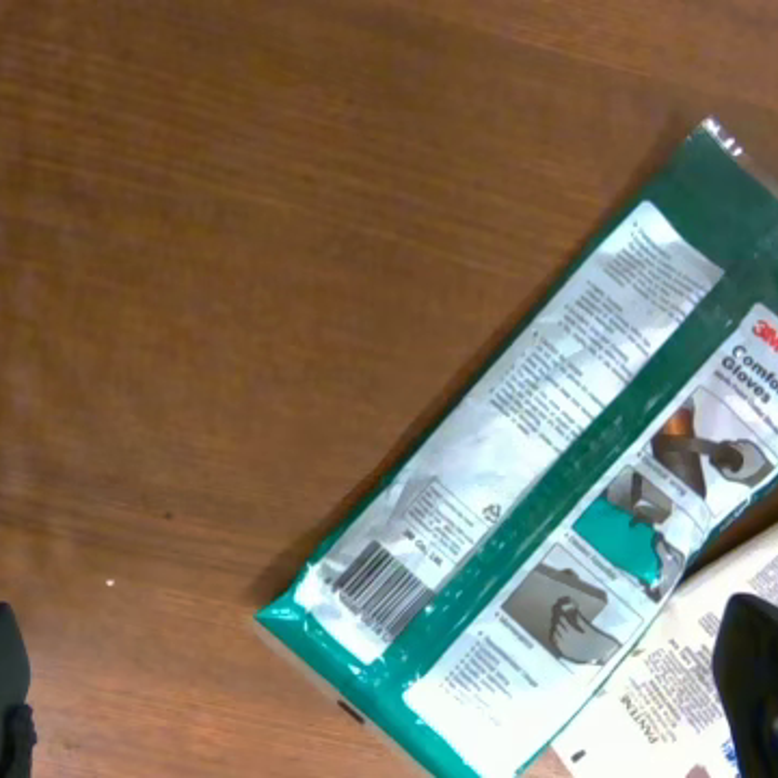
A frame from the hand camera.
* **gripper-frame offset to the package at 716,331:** 15.5 cm to the right; 4.4 cm down; 22.8 cm forward
